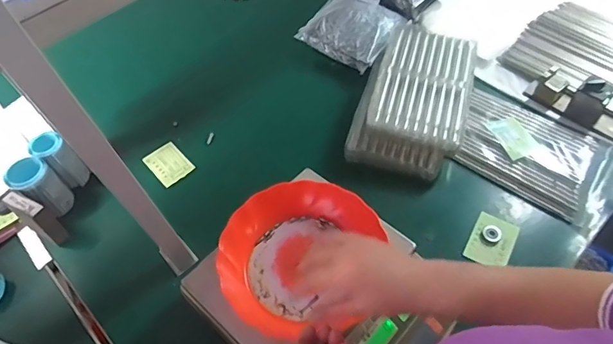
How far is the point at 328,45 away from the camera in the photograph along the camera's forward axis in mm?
965

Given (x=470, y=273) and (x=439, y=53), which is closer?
(x=470, y=273)

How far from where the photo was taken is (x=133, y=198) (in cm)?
53.7

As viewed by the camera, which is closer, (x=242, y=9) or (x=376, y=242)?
(x=376, y=242)

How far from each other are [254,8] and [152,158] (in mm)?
505

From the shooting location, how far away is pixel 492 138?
801mm

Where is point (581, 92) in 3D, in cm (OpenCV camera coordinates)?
(49.7, -14.4, 80.2)

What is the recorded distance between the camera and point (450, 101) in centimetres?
79.2

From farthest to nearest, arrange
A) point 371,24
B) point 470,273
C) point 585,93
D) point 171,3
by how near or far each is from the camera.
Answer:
point 171,3 → point 371,24 → point 585,93 → point 470,273

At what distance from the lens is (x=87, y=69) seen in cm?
100.7

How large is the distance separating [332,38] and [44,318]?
73.7 centimetres

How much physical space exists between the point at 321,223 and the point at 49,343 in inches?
17.59

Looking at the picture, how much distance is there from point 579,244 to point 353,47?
0.549 m

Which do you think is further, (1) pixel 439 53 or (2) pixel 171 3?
(2) pixel 171 3

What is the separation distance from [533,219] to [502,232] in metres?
0.074

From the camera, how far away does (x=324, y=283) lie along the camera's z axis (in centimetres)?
42.5

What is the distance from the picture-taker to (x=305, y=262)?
449 millimetres

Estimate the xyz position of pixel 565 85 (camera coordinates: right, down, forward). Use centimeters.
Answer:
(48.9, -16.4, 83.8)

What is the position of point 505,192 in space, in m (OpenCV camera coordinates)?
(0.348, 0.035, 0.775)

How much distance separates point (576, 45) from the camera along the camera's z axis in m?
0.942

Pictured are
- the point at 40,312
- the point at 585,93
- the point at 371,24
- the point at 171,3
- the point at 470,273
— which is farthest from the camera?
the point at 171,3

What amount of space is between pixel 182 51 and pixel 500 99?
0.723 m

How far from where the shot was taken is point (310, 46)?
101.2 cm
